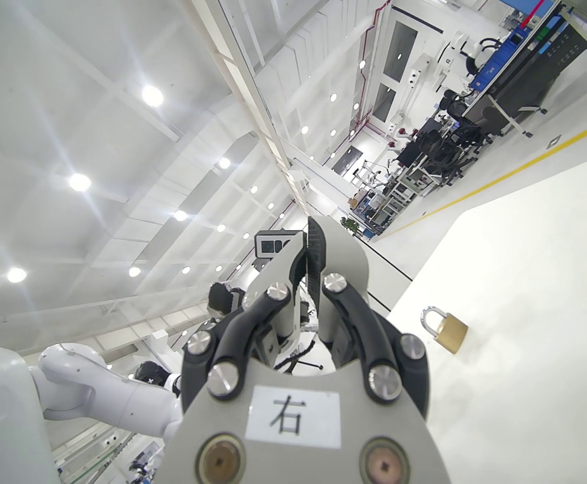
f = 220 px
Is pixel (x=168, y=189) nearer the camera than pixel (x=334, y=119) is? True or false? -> true
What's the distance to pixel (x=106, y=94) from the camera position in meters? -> Looks like 2.20 m.
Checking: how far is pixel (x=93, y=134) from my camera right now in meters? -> The depth is 2.32 m.
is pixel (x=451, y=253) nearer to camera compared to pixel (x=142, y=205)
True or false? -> true
